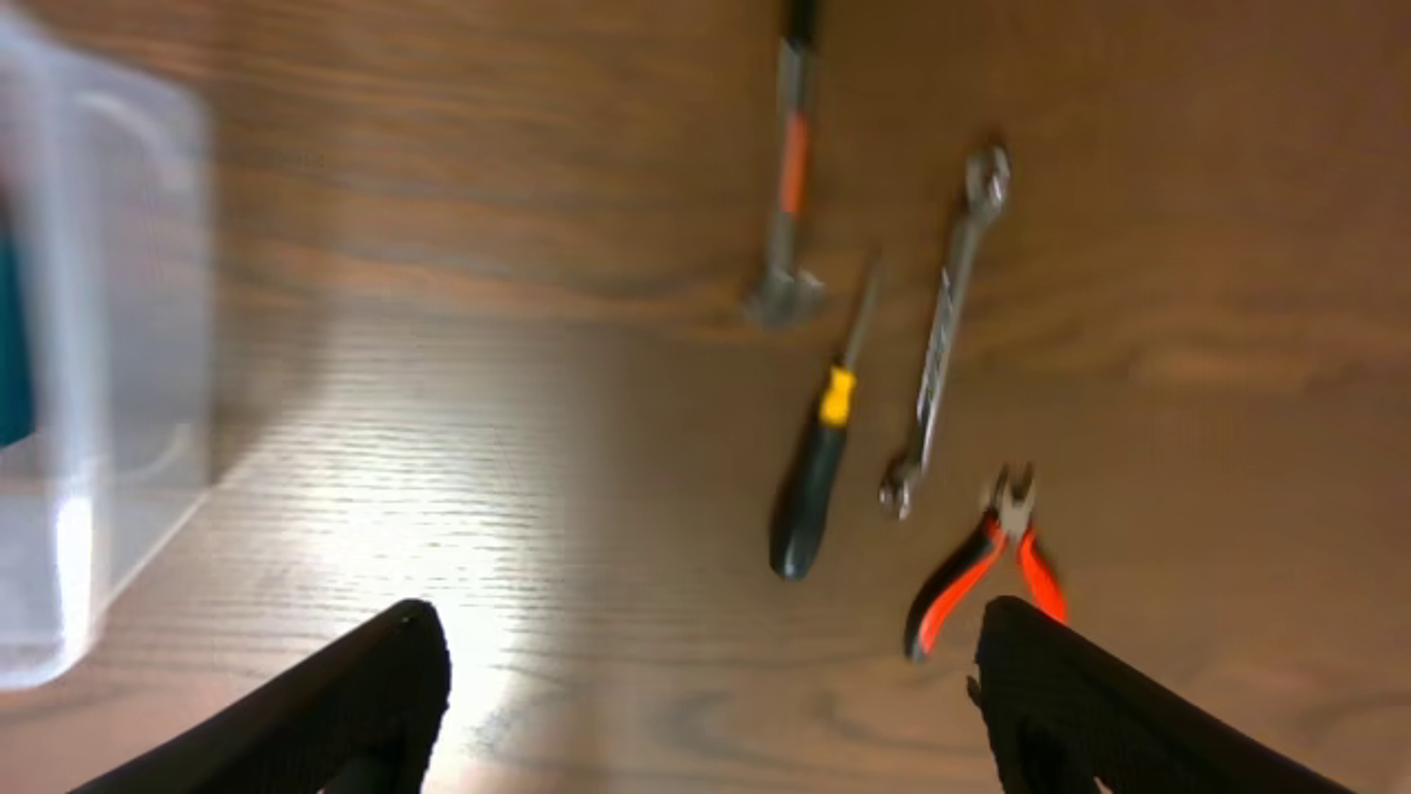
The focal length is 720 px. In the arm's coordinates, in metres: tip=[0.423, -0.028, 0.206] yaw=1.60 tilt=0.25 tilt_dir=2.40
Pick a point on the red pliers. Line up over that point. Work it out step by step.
Red pliers: at (1006, 521)
Spot straight below the gripper: (612, 348)
Offset right in the image: about 0.189 m
Offset up in the image: about -0.090 m
Image right, in the arm's axes = (cos(yaw), sin(yaw)) = (cos(1.60), sin(1.60)) = (-0.029, 1.000)
Image up, in the arm's axes = (-sin(yaw), cos(yaw)) = (-1.000, -0.029)
Move = offset right * image right + offset up * image up = 0.189 * (-0.029, 1.000) + (-0.090) * (-1.000, -0.029) = (0.085, 0.192) m
Goal = tip + move = (0.423, -0.028) + (0.085, 0.192) = (0.508, 0.164) m
Distance to move = sqrt(0.085^2 + 0.192^2) = 0.210 m
Already lined up (within 0.02 m)? 0.210 >= 0.02, so no
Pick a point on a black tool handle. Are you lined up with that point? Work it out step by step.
Black tool handle: at (801, 510)
Spot straight below the gripper: (612, 348)
Offset right in the image: about 0.082 m
Offset up in the image: about -0.073 m
Image right, in the arm's axes = (cos(yaw), sin(yaw)) = (cos(1.60), sin(1.60)) = (-0.029, 1.000)
Image up, in the arm's axes = (-sin(yaw), cos(yaw)) = (-1.000, -0.029)
Move = offset right * image right + offset up * image up = 0.082 * (-0.029, 1.000) + (-0.073) * (-1.000, -0.029) = (0.071, 0.084) m
Goal = tip + move = (0.423, -0.028) + (0.071, 0.084) = (0.494, 0.056) m
Distance to move = sqrt(0.071^2 + 0.084^2) = 0.110 m
Lined up (within 0.02 m)? 0.110 >= 0.02, so no
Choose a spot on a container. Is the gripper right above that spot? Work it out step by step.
Container: at (104, 254)
Spot straight below the gripper: (612, 348)
Offset right in the image: about -0.188 m
Offset up in the image: about 0.040 m
Image right, in the arm's axes = (cos(yaw), sin(yaw)) = (cos(1.60), sin(1.60)) = (-0.029, 1.000)
Image up, in the arm's axes = (-sin(yaw), cos(yaw)) = (-1.000, -0.029)
Move = offset right * image right + offset up * image up = -0.188 * (-0.029, 1.000) + 0.040 * (-1.000, -0.029) = (-0.035, -0.189) m
Goal = tip + move = (0.423, -0.028) + (-0.035, -0.189) = (0.388, -0.217) m
Distance to move = sqrt((-0.035)^2 + (-0.189)^2) = 0.192 m
Lined up (within 0.02 m)? 0.192 >= 0.02, so no
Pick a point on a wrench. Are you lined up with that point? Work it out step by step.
Wrench: at (986, 166)
Spot straight below the gripper: (612, 348)
Offset right in the image: about 0.160 m
Offset up in the image: about 0.076 m
Image right, in the arm's axes = (cos(yaw), sin(yaw)) = (cos(1.60), sin(1.60)) = (-0.029, 1.000)
Image up, in the arm's axes = (-sin(yaw), cos(yaw)) = (-1.000, -0.029)
Move = offset right * image right + offset up * image up = 0.160 * (-0.029, 1.000) + 0.076 * (-1.000, -0.029) = (-0.081, 0.158) m
Goal = tip + move = (0.423, -0.028) + (-0.081, 0.158) = (0.342, 0.130) m
Distance to move = sqrt((-0.081)^2 + 0.158^2) = 0.178 m
Lined up (within 0.02 m)? 0.178 >= 0.02, so no
